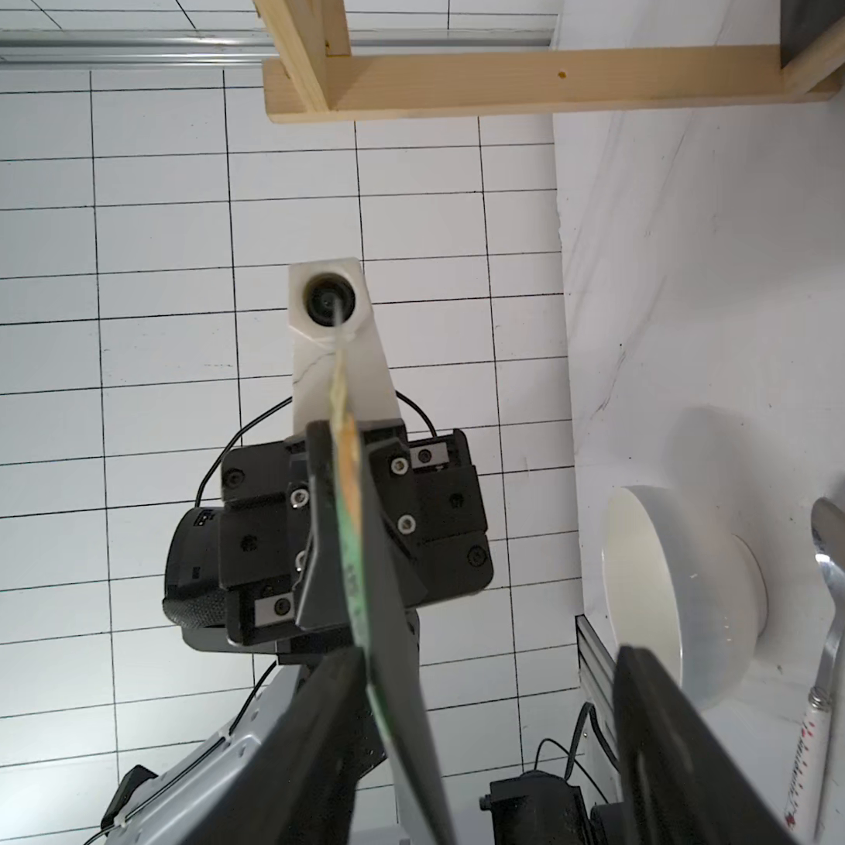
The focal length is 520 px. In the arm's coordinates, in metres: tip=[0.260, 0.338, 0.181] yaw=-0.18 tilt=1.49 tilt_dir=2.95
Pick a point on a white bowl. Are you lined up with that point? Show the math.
White bowl: pixel (681, 575)
Where the gripper would land if lowered straight down: right of the image
Gap right in the image ≈ -0.119 m
Gap up in the image ≈ -0.103 m
Image right, in the arm's axes = (cos(yaw), sin(yaw)) = (cos(-0.18), sin(-0.18)) = (0.984, -0.179)
Image up, in the arm's axes = (-sin(yaw), cos(yaw)) = (0.179, 0.984)
Move = gap right × image right + gap up × image up = -0.119 × (0.984, -0.179) + (-0.103) × (0.179, 0.984) = (-0.136, -0.080) m
Target = tip + move = (0.260, 0.338) + (-0.136, -0.080) = (0.124, 0.258) m
Distance to move = √((-0.136)² + (-0.080)²) = 0.158 m
Lined up (within 0.02 m)? 0.158 ≥ 0.02, so no
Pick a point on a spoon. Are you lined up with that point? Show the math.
Spoon: pixel (842, 552)
Where the gripper would land if lowered straight down: right of the image
Gap right in the image ≈ -0.090 m
Gap up in the image ≈ -0.065 m
Image right, in the arm's axes = (cos(yaw), sin(yaw)) = (cos(-0.18), sin(-0.18)) = (0.984, -0.179)
Image up, in the arm's axes = (-sin(yaw), cos(yaw)) = (0.179, 0.984)
Move = gap right × image right + gap up × image up = -0.090 × (0.984, -0.179) + (-0.065) × (0.179, 0.984) = (-0.100, -0.048) m
Target = tip + move = (0.260, 0.338) + (-0.100, -0.048) = (0.160, 0.290) m
Distance to move = √((-0.100)² + (-0.048)²) = 0.111 m
Lined up (within 0.02 m)? 0.111 ≥ 0.02, so no
